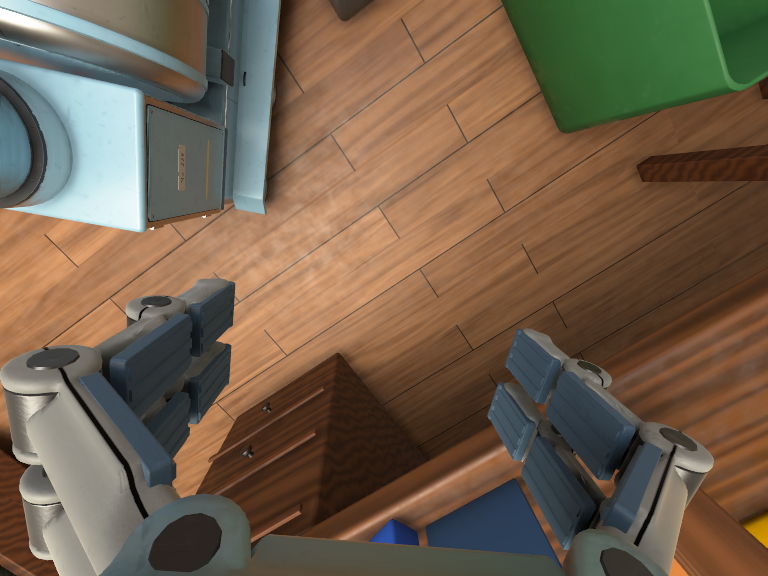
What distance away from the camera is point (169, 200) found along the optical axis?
0.632 metres

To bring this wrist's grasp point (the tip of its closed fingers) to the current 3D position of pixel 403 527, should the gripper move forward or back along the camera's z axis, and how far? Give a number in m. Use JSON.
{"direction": "forward", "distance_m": 0.411}

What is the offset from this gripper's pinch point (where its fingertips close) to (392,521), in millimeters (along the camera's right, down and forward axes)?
(19, 364, 409)

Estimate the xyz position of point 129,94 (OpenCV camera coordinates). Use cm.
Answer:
(-38.8, -29.5, 50.2)

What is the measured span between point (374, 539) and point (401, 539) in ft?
0.186

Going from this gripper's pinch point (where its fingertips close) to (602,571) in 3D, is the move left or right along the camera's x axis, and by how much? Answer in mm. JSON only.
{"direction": "right", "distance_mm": 37}

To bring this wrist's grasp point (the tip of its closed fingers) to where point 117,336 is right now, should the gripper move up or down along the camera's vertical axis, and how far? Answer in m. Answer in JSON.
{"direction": "up", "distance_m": 0.017}

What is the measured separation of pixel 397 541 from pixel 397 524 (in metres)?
0.029

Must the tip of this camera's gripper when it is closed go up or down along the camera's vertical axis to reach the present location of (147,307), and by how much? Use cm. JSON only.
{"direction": "up", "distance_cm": 2.4}

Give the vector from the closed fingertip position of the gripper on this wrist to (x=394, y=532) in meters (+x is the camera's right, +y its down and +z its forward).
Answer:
(0.022, 0.369, 0.391)

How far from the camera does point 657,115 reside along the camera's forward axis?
1131 millimetres

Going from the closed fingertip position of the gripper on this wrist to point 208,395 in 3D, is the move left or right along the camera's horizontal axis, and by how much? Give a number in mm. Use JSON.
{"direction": "left", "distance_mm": 61}

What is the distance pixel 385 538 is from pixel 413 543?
47mm

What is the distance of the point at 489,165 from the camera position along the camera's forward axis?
114.7 cm

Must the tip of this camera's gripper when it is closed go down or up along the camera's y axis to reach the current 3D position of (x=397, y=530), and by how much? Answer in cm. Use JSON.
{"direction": "down", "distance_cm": 37.1}

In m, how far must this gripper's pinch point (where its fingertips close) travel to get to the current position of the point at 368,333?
1.175

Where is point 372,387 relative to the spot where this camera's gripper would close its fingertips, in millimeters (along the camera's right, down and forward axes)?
(-44, 389, 1239)

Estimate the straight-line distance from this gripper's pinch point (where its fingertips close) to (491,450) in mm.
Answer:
495

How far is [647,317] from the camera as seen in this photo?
1365 mm

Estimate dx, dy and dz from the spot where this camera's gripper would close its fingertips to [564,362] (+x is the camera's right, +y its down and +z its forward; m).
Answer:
(0.072, -0.002, -0.023)
